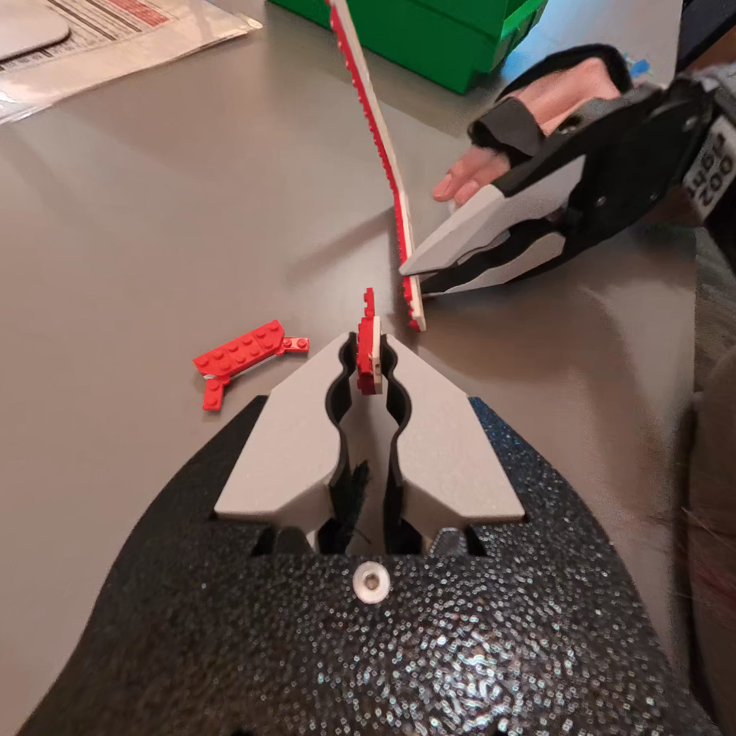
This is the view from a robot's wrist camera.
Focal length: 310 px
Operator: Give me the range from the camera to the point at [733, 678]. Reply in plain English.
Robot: Its depth is about 13.8 cm.
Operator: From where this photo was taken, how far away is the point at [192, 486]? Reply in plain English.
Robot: 6.8 cm.
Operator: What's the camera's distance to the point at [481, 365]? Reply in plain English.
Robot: 19.6 cm, roughly.
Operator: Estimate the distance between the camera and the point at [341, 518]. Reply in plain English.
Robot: It's 14.6 cm away.
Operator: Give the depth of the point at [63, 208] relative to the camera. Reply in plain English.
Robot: Its depth is about 19.4 cm.
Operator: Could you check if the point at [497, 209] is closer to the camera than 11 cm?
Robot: No
